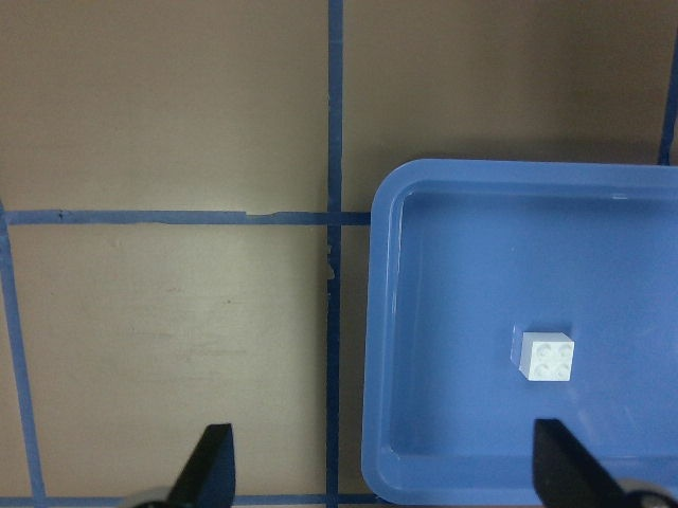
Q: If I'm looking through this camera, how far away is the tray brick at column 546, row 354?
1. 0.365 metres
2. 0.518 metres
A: 1.
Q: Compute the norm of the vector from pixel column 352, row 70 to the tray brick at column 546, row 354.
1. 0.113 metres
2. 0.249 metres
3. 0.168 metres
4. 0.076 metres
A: 2.
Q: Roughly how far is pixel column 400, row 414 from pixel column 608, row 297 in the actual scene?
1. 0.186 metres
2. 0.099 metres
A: 1.
